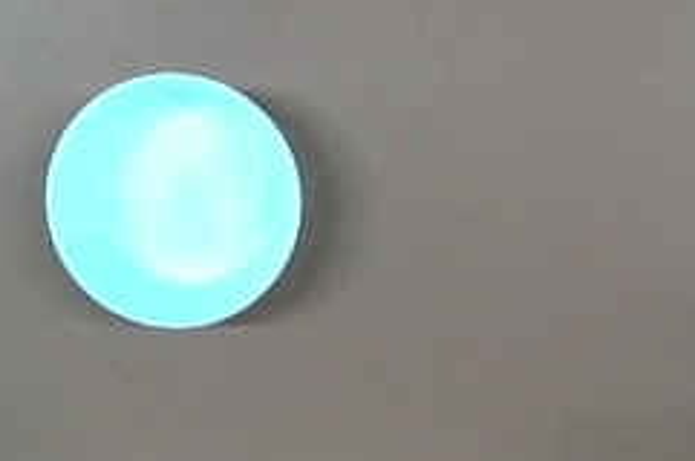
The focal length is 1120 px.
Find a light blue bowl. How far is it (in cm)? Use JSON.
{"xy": [171, 174], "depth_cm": 55.2}
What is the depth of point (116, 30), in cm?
55.8
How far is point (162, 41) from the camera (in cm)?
55.8
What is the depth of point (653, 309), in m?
0.561
